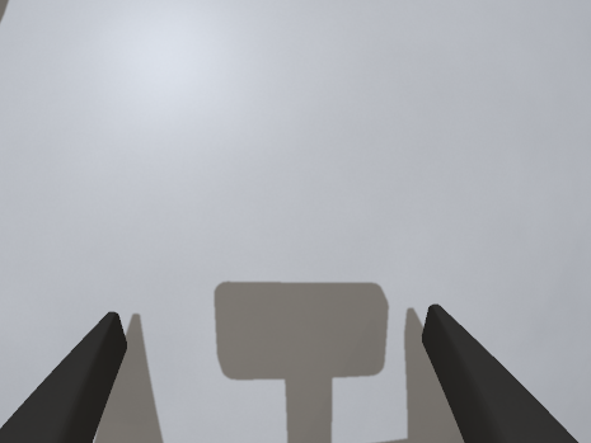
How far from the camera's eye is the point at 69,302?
113mm

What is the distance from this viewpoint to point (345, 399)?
132 mm

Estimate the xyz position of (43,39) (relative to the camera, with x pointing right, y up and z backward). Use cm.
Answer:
(-7.7, 5.9, -10.4)

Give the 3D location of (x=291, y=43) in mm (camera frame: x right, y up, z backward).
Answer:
(-1, 54, -117)

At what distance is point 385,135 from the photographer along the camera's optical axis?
0.125 meters

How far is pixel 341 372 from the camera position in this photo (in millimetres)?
130

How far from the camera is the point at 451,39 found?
4.93 inches

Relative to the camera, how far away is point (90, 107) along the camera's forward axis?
10.9cm

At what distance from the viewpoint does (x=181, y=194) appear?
11.6 centimetres

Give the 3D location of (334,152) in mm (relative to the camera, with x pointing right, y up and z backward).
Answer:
(12, 21, -122)

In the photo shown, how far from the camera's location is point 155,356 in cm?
12.0

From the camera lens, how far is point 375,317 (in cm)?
13.0
